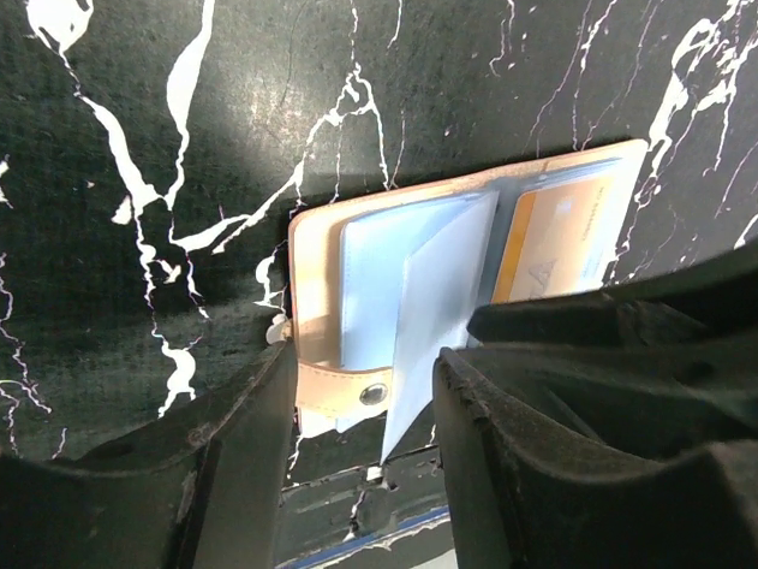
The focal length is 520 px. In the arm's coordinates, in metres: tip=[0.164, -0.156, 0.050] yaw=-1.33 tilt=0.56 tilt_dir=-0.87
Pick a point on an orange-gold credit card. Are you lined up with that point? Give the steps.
Orange-gold credit card: pixel (553, 249)
Going straight down, the gripper lands at: (319, 294)
Error right in the picture ~ 0.104 m
Error up in the picture ~ -0.013 m (measured in the arm's xy plane; from this camera angle, the point appears above the landing spot)
Picture right, in the arm's axes = (cos(yaw), sin(yaw)) = (cos(-1.33), sin(-1.33)) = (0.238, -0.971)
Picture up, in the arm's axes = (-sin(yaw), cos(yaw)) = (0.971, 0.238)
Move = error right * picture right + error up * picture up = 0.104 * (0.238, -0.971) + (-0.013) * (0.971, 0.238) = (0.012, -0.104) m
Goal = tip + move = (0.164, -0.156) + (0.012, -0.104) = (0.176, -0.260) m
Distance to move = sqrt(0.012**2 + (-0.104)**2) = 0.105 m
Lined up (within 0.02 m)? 0.105 >= 0.02, so no
